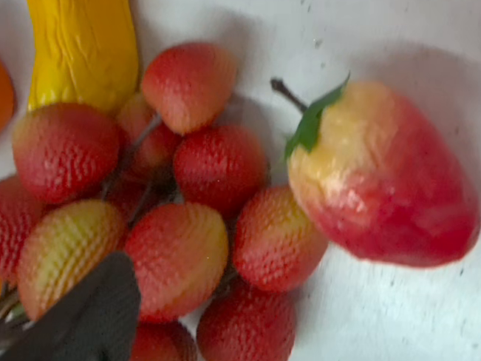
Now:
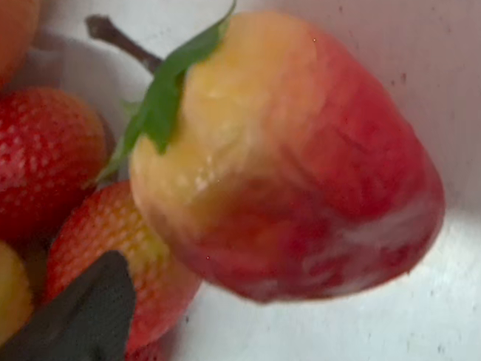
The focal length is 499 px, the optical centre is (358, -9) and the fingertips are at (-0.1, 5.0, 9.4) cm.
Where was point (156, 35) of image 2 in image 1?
[303, 93]
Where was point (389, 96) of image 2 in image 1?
[445, 139]
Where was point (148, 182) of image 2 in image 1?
[299, 171]
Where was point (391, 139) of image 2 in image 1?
[439, 161]
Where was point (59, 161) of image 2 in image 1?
[243, 168]
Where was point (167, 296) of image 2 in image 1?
[303, 253]
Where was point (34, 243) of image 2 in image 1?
[230, 212]
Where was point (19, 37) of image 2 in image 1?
[225, 92]
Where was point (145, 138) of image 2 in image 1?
[300, 146]
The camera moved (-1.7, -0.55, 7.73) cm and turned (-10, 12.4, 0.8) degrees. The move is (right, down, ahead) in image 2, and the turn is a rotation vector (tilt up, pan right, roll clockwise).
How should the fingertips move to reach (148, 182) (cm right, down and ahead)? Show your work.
In image 1: (299, 171)
Lens distortion: small
With the camera's turn undone = (299, 171) rotated by (10, -12.4, -0.8) degrees = (192, 85)
Shift in y = 85 - 182 = -97 px
Pixels from centre = 85 - (-9) = 94 px
Depth = (focal length * move down - pixels from centre * move ahead) / shift = (499 * (-0.55) - 94 * 7.73) / (-97) = (-274.45 - 726.62) / (-97) = -1001.07 / (-97) = 10.3 cm
Right of the camera ≈ -4.3 cm
Down from the camera ≈ 3.7 cm
Offset = (right, down, depth) - fingertips = (-4.3, 3.7, 10.3) - (-0.1, 5.0, 9.4) = (-4.2, -1.3, 0.9) cm
Would the fingertips close on that exact spot? maybe
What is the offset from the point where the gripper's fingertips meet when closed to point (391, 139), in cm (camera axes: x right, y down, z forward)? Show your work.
In image 1: (439, 161)
Lens distortion: small, but non-square pixels can throw off triangulation
Depth ≈ 10.5 cm
Right of the camera ≈ 0.7 cm
Down from the camera ≈ 2.9 cm
Offset = (right, down, depth) - fingertips = (0.7, 2.9, 10.5) - (-0.1, 5.0, 9.4) = (0.8, -2.1, 1.1) cm
Would the fingertips close on that exact spot? no
